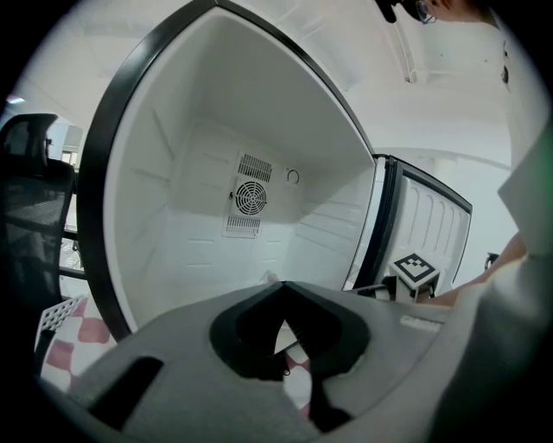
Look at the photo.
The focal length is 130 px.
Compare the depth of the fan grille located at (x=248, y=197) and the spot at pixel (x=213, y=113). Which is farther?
The fan grille located at (x=248, y=197).
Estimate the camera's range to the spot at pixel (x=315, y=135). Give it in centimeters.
21.2 cm.
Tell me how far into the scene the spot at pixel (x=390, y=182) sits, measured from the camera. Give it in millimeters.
237 mm.
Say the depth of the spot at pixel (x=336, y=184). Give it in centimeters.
33.5 cm.
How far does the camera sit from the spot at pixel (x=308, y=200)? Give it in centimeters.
40.2 cm.
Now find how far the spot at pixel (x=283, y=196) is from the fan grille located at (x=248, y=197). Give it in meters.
0.116 m.
